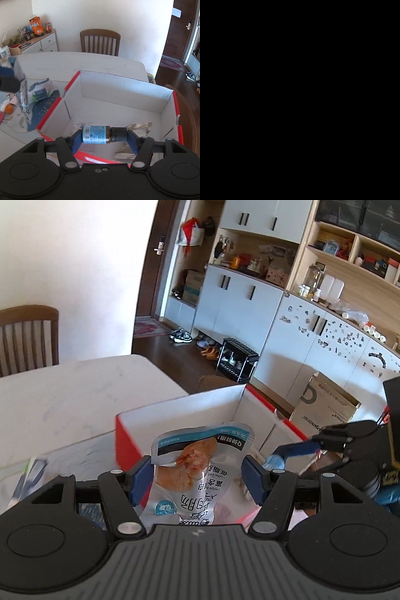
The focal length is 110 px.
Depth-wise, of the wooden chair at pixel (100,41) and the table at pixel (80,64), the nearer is the table.
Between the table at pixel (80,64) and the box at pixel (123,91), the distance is 324 mm.
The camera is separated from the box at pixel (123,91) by 328 mm.
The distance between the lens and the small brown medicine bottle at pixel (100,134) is 126 mm.
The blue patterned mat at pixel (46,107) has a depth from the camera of 369 mm.
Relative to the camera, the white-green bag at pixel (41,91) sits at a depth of 372 mm.
